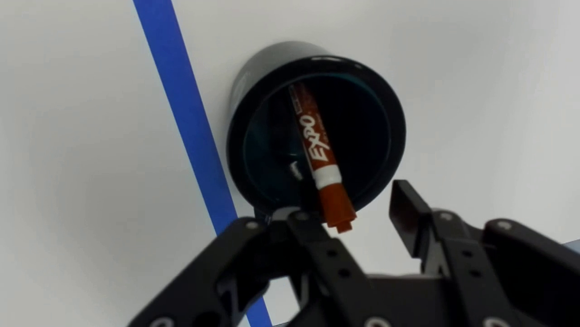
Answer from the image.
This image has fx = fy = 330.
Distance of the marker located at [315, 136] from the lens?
20.9 cm.
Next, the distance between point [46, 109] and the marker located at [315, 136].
19.5 cm.
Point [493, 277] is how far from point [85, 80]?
26.3 cm.
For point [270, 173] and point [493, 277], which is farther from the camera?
Point [270, 173].
